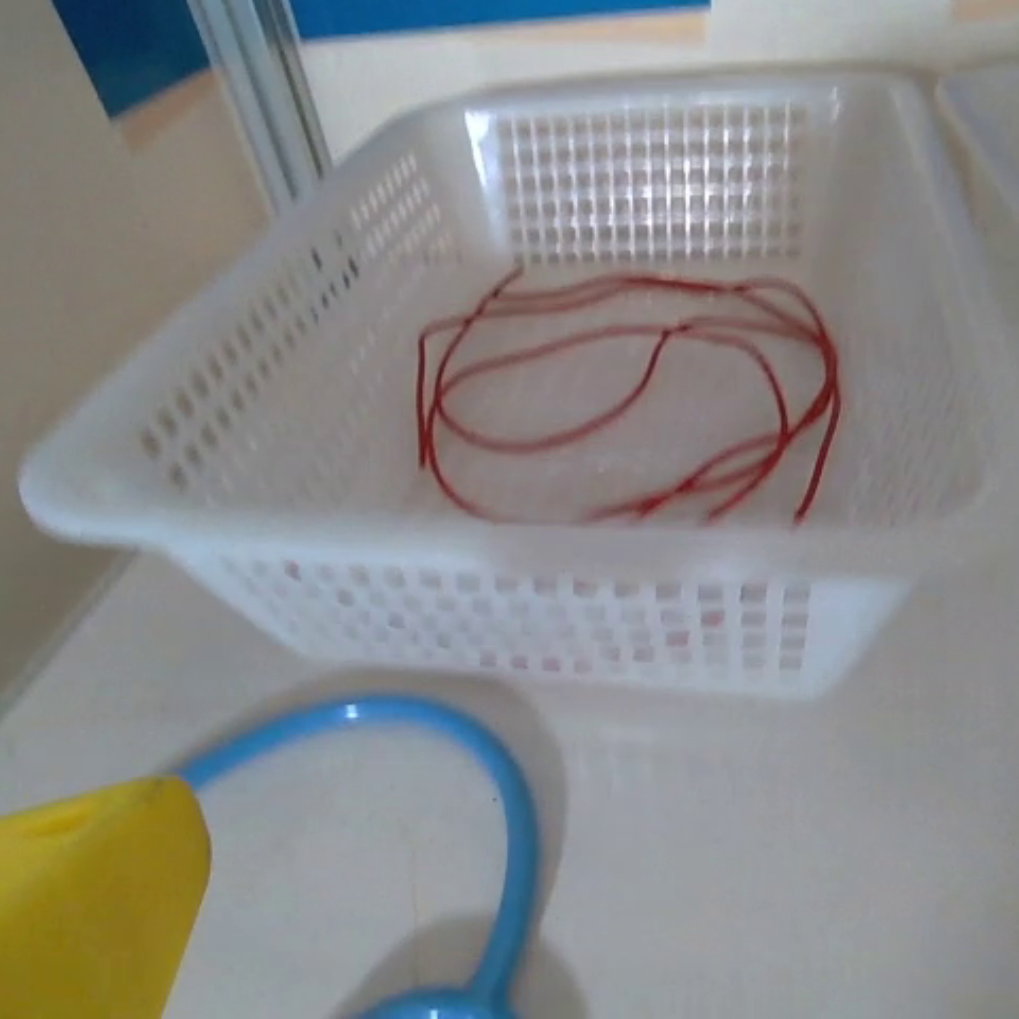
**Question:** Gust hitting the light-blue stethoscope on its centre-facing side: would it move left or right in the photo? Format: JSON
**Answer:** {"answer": "left"}

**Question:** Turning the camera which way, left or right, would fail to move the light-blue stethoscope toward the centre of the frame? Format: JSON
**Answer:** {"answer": "right"}

